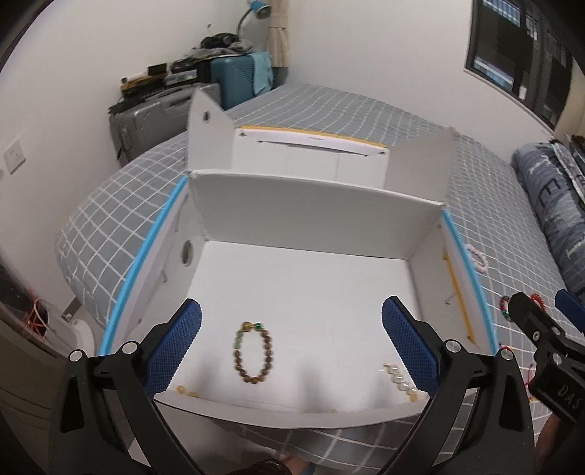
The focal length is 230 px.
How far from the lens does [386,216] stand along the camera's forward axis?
270 millimetres

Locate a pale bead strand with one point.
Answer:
(400, 379)

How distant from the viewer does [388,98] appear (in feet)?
3.083

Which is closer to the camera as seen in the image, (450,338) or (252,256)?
(450,338)

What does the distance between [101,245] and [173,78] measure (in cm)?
75.2

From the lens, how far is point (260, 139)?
17.30 inches

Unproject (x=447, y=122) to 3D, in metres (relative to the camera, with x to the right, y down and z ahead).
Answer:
(0.833, -0.624, 0.855)

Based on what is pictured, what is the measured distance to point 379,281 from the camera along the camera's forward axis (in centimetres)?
30.1

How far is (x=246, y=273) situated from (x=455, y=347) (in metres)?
0.262

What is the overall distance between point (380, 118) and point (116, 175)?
3.349 feet

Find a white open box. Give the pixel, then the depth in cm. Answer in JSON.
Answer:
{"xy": [314, 223], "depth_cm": 28.8}

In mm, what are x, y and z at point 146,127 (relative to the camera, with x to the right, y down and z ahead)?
(-477, -371, 562)

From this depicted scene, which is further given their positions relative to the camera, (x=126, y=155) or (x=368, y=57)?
(x=368, y=57)

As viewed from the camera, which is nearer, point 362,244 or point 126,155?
point 362,244

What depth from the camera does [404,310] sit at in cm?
9.1

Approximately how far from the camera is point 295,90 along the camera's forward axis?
983 mm

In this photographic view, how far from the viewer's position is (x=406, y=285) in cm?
29.9

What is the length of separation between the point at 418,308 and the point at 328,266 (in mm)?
149

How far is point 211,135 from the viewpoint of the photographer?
297 millimetres
